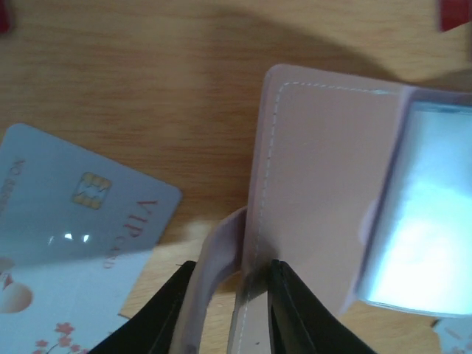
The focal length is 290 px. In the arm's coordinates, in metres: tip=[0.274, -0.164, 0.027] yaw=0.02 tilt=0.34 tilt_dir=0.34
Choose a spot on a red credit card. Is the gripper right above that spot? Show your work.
Red credit card: pixel (454, 14)
Spot straight below the gripper: (230, 265)
Gap right in the picture ~ 0.093 m
Gap up in the picture ~ 0.085 m
Picture right, in the arm's axes = (cos(yaw), sin(yaw)) = (cos(0.02), sin(0.02)) = (1.000, 0.020)
Picture up, in the arm's axes = (-sin(yaw), cos(yaw)) = (-0.020, 1.000)
Move = gap right * picture right + gap up * picture up = 0.093 * (1.000, 0.020) + 0.085 * (-0.020, 1.000) = (0.091, 0.087) m
New position = tip + move = (0.274, -0.164) + (0.091, 0.087) = (0.365, -0.077) m
Distance to move = sqrt(0.091**2 + 0.087**2) = 0.126 m
Lined up (within 0.02 m)? 0.126 >= 0.02, so no
